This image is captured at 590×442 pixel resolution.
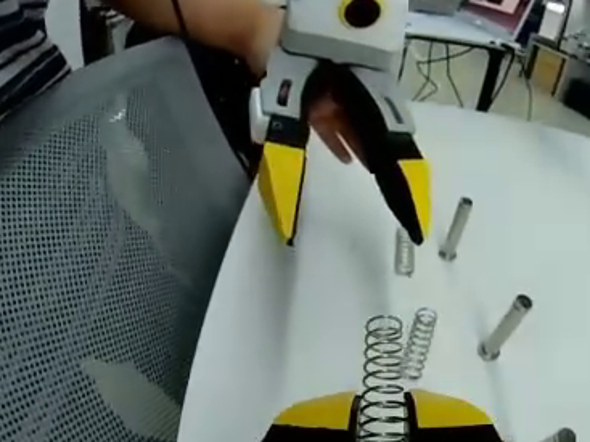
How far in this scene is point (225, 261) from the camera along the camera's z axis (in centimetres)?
27.7

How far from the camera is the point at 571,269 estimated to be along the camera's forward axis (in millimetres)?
246

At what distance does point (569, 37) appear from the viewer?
3478mm

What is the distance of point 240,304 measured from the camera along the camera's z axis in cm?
24.1

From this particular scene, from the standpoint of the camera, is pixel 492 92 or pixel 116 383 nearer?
pixel 116 383

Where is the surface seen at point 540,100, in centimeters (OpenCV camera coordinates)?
(340.2, -186.1, 374.5)

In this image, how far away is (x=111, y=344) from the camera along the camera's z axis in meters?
0.212

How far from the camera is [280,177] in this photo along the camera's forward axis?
0.529 ft

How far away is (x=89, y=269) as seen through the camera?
0.215m

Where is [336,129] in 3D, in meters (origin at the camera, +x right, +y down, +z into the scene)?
(0.028, -0.067, 0.240)

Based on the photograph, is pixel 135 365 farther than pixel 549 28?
No

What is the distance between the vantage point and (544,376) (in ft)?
0.552

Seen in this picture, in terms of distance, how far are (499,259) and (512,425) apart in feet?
0.519

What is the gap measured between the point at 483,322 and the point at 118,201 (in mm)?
292

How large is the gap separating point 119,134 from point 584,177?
622 mm

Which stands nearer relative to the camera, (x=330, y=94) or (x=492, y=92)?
(x=330, y=94)

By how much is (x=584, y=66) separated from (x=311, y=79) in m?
5.550
